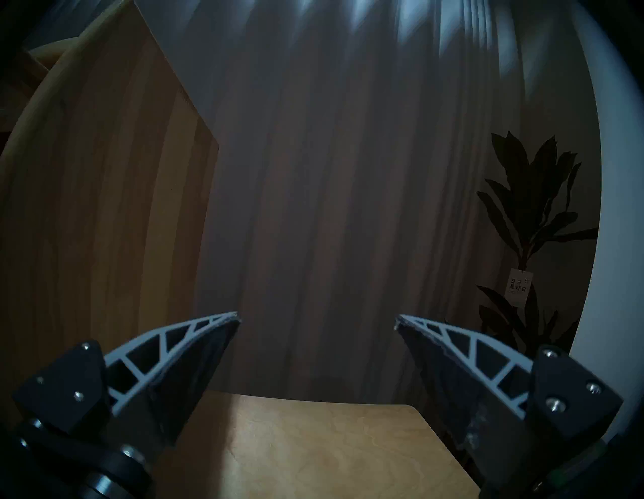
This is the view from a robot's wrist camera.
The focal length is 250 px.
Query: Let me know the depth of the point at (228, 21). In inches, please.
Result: Depth: 33.8 inches.
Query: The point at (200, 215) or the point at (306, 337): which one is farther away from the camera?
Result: the point at (306, 337)
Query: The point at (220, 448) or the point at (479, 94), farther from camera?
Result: Looks like the point at (479, 94).
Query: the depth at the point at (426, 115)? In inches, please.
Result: About 38.4 inches.
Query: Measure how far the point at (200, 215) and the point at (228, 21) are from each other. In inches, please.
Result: About 41.8 inches apart.
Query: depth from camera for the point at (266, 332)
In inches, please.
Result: The camera is 37.3 inches from the point at (266, 332).
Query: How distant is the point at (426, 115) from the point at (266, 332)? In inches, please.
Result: Best guess: 43.9 inches.
